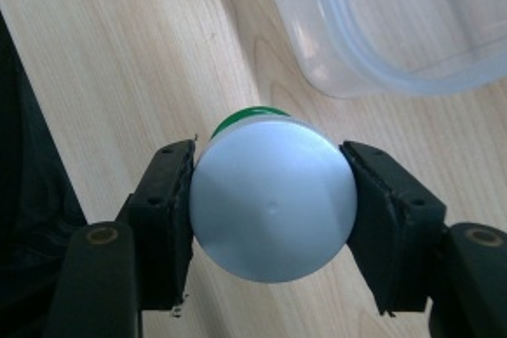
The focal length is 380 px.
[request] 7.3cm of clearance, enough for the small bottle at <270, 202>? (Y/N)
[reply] Y
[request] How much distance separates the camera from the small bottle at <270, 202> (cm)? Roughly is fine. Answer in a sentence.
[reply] From the lens, the small bottle at <270, 202> is about 9cm away.
